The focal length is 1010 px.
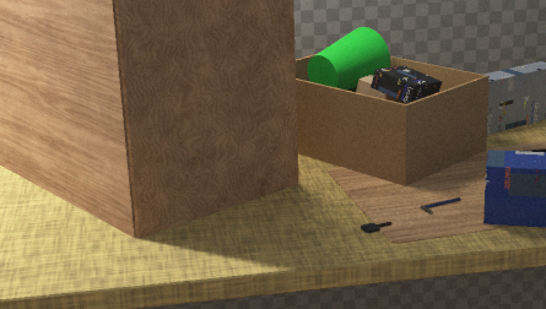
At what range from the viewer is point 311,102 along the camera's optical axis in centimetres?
152.4

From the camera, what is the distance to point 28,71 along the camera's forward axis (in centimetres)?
141.6

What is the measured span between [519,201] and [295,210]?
299 mm

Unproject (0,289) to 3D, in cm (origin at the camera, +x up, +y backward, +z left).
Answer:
(-15.7, -117.3, 31.5)

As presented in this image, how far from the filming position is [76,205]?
1404 mm

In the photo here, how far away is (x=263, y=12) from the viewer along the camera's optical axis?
4.386ft

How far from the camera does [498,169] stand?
126.5cm

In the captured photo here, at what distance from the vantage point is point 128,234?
1308 millimetres

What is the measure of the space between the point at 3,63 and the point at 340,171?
51.7cm

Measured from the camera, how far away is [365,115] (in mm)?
1450

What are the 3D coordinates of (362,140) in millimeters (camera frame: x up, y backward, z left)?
(21, -1467, -131)

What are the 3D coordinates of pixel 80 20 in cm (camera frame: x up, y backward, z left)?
(16.7, -126.6, 24.0)

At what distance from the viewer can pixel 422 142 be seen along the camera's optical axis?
143.5 centimetres

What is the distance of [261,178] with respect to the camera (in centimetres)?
140.6
